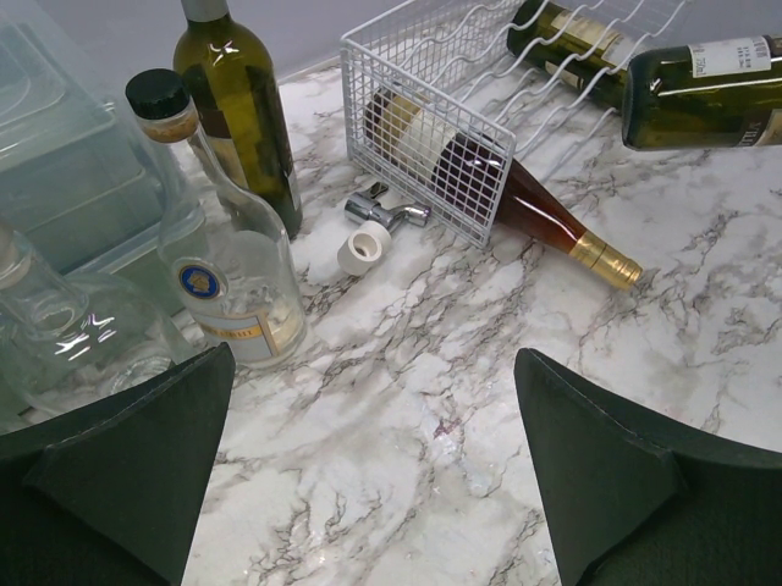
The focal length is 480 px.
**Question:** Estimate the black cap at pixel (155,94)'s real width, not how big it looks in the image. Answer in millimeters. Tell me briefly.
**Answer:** Something like 27 mm.

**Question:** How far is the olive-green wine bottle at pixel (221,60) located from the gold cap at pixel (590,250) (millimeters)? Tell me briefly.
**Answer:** 351 mm

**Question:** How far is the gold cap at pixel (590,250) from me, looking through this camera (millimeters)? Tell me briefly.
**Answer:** 450 mm.

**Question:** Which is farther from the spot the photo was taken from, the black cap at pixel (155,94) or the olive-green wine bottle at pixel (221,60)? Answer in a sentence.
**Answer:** The olive-green wine bottle lies farther out.

